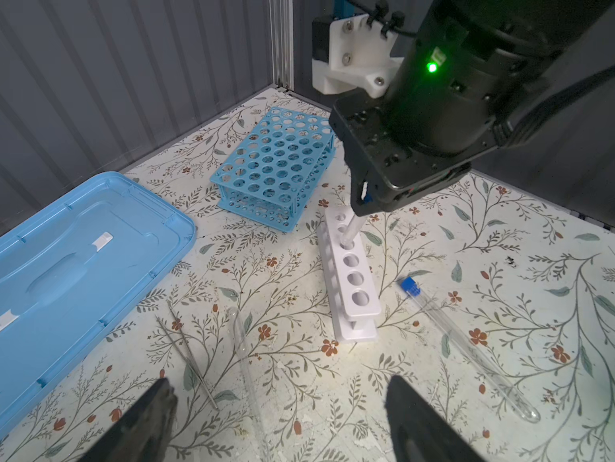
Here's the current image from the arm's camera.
Q1. in this photo, which way does the smooth blue plastic cap at pixel (409, 284) have to slide to end up at the blue tube rack at pixel (268, 176): right or left?
A1. Left

Q2. In the image, should the blue tube rack at pixel (268, 176) move up or down to reach the smooth blue plastic cap at pixel (409, 284)?
A2. Down

Q3. Is the blue tube rack at pixel (268, 176) too wide for the robot's fingers, which open to 30 centimetres? Write 1 for yes and 0 for no.
A3. 0

